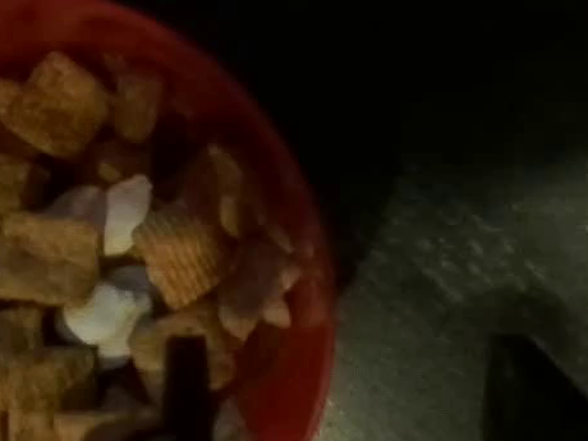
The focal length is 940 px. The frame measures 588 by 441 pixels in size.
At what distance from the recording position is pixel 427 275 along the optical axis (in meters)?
0.21

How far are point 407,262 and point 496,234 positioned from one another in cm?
2.0

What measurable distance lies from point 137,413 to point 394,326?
2.52 inches

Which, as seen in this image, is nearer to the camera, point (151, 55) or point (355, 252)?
point (151, 55)

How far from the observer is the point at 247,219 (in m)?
0.18

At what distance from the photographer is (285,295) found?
0.605 ft

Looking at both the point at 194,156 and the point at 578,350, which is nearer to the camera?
the point at 194,156

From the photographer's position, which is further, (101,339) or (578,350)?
(578,350)

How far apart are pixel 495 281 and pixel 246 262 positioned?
0.06 meters

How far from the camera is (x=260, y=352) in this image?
19.1 cm

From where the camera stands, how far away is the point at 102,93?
0.19 m

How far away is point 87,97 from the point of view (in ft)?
0.62

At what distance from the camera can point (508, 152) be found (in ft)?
0.68

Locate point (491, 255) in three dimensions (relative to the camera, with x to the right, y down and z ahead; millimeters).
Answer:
(43, 8, 211)

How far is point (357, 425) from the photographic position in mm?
225

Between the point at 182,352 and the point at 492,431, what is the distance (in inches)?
2.24

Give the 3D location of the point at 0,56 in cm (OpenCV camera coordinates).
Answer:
(-6.0, -3.3, 18.8)

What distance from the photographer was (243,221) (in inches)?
7.30

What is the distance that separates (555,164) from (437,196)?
0.03 metres

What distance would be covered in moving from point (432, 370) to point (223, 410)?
0.180 ft

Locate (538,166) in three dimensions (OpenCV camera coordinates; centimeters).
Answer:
(5.1, -1.1, 20.6)
